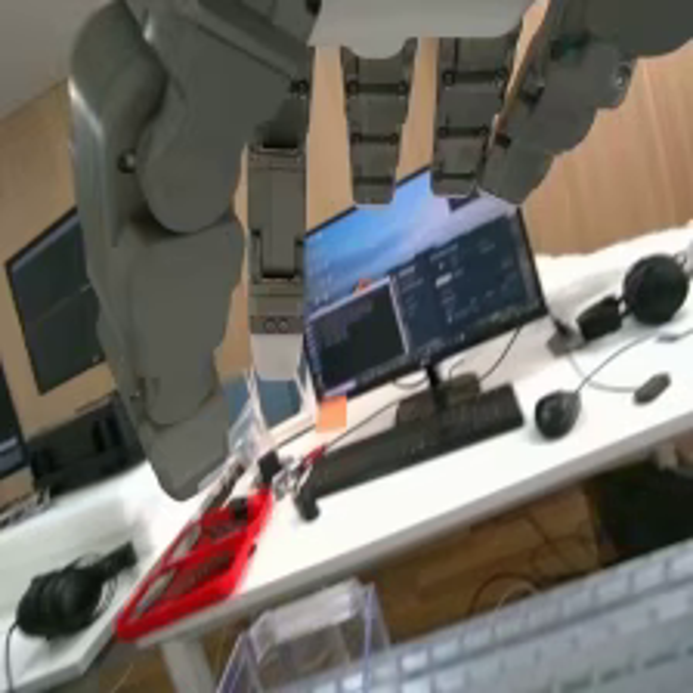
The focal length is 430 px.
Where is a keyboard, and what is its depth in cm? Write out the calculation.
Location: (493, 413)
Endpoints: (307, 479), (517, 404)
Apparent size = sqrt((517 - 307)^2 + (479 - 404)^2) = 223 px
Real size ≈ 43.2 cm
Depth = focal length * real size / apparent size = 430 * 43.2 / 223 = 83.3 cm
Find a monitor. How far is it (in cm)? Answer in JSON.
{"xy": [57, 301], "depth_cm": 122.1}
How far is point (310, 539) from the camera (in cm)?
70.3
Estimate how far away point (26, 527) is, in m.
1.00
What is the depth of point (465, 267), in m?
0.94
